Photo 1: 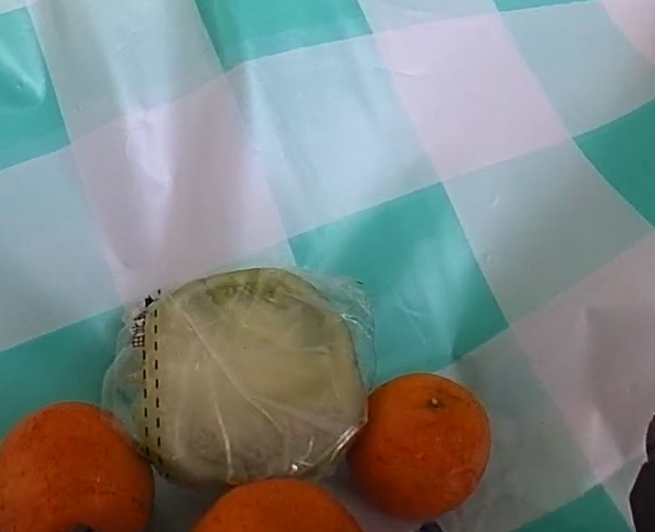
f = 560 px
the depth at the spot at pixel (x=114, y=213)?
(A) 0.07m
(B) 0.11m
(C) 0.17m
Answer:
(C)
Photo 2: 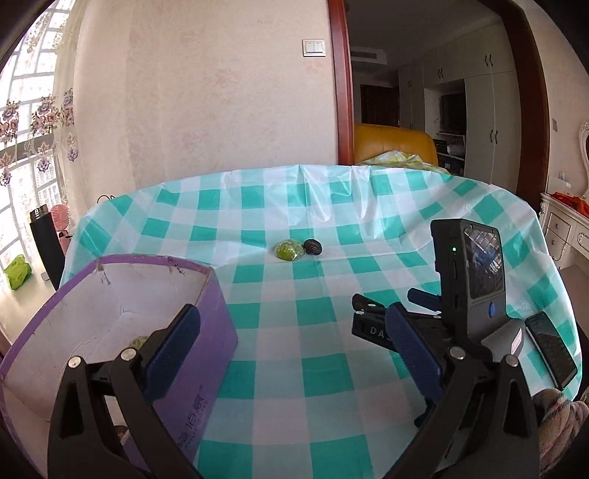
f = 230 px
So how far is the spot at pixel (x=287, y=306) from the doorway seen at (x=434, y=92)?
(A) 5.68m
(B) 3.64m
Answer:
(B)
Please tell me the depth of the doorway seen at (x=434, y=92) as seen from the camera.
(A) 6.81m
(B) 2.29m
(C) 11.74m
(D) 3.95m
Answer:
(B)
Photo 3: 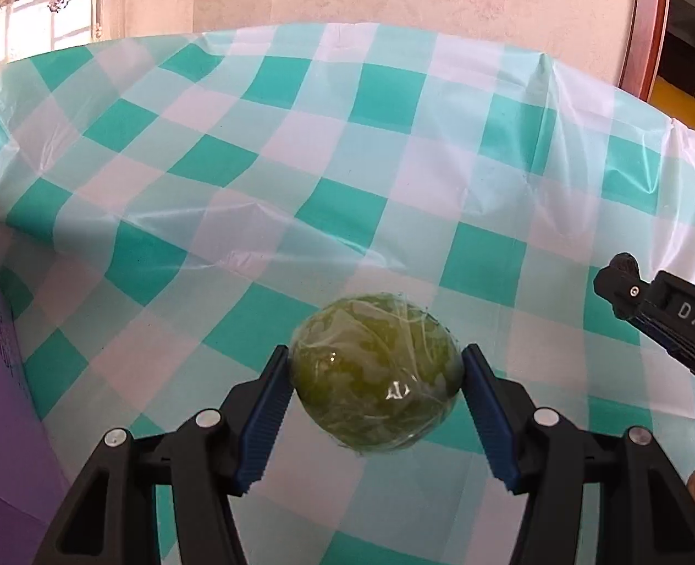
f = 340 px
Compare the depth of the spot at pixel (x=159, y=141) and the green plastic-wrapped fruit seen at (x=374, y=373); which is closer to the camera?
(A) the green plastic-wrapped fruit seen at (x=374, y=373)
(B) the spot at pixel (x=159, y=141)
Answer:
(A)
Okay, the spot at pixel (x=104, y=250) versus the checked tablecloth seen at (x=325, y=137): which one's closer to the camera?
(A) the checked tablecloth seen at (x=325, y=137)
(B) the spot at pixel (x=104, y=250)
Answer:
(B)
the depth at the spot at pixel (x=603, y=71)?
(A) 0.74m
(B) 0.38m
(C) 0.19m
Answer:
(B)
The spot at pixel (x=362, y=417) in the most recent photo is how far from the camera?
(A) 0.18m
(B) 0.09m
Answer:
(B)
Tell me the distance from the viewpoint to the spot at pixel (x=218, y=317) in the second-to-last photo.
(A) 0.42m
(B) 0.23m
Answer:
(B)
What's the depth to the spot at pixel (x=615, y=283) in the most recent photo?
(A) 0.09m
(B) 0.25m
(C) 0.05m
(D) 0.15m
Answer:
(D)
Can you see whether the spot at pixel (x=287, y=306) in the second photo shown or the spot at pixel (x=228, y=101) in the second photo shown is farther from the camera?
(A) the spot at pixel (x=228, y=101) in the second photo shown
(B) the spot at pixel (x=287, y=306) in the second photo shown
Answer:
(A)
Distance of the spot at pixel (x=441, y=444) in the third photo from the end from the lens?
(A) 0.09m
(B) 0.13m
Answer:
(B)
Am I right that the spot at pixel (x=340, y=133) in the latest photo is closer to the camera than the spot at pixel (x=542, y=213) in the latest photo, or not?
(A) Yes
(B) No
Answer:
(B)
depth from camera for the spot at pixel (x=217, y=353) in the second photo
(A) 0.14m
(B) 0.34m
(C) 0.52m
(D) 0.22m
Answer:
(D)
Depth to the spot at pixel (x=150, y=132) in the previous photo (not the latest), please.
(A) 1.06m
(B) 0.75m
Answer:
(B)
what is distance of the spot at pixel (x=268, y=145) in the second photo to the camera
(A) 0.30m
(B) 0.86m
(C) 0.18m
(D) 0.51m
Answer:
(B)
